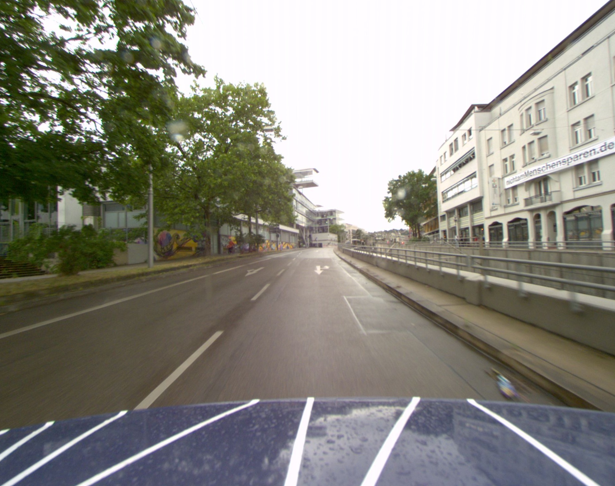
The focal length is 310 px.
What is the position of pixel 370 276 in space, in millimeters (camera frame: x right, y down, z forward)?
(2655, 1394, 12976)

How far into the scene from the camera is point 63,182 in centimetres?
1148

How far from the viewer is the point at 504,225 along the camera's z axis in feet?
119

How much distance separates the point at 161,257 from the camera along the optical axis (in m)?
29.1

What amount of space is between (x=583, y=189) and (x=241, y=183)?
2769 centimetres

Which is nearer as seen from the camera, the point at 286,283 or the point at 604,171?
the point at 286,283

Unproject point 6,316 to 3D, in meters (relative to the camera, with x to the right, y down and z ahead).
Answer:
(-7.27, 1.77, 7.66)

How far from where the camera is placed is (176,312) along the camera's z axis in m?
7.83

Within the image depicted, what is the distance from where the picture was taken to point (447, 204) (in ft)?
173

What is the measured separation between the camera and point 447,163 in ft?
171

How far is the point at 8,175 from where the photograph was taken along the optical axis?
11901 millimetres

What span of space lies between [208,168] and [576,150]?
29.9 metres

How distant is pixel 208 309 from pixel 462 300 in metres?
6.08

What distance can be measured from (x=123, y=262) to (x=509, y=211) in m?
39.5

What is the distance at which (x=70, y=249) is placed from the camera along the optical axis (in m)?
12.3

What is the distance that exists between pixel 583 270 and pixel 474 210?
115 ft

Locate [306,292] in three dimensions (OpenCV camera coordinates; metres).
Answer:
(-0.02, 1.59, 10.10)

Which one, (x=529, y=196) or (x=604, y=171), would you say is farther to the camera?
(x=529, y=196)

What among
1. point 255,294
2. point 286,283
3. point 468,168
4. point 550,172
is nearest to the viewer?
point 255,294

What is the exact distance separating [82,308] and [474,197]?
45.1 metres

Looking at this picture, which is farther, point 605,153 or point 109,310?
point 605,153

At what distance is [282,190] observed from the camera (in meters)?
36.1

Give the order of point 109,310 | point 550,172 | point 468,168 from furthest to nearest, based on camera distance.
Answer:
1. point 468,168
2. point 550,172
3. point 109,310
